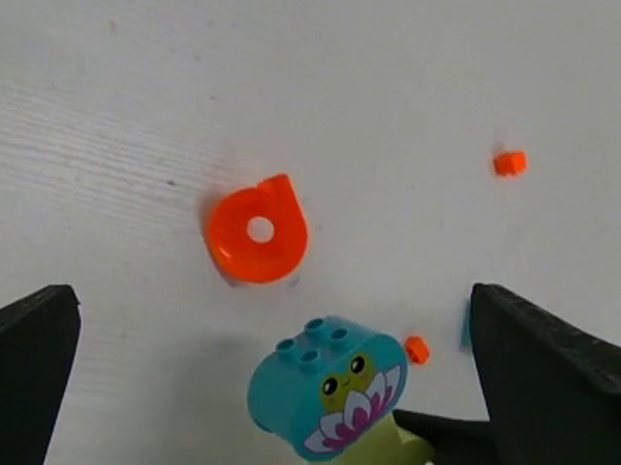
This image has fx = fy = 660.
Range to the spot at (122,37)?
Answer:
288mm.
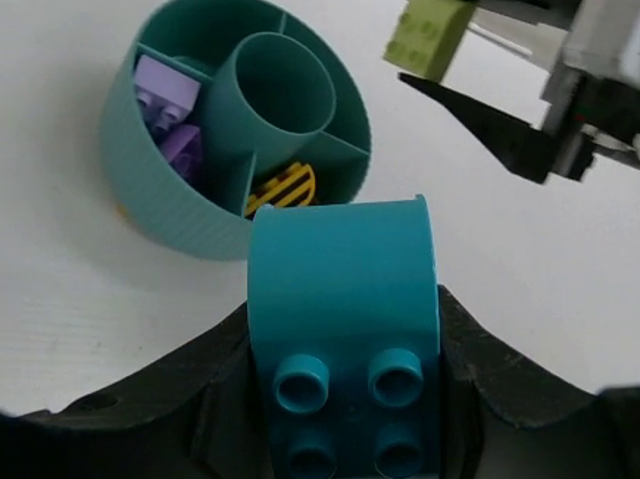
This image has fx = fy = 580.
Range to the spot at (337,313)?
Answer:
99mm.
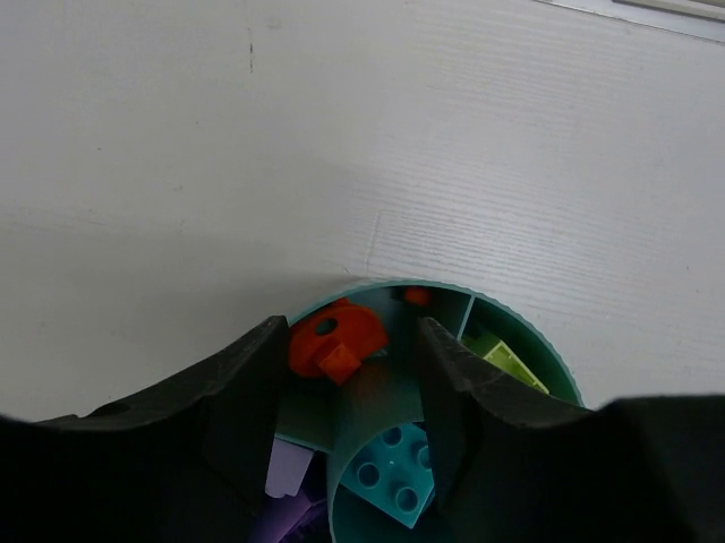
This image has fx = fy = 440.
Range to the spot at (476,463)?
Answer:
72mm.
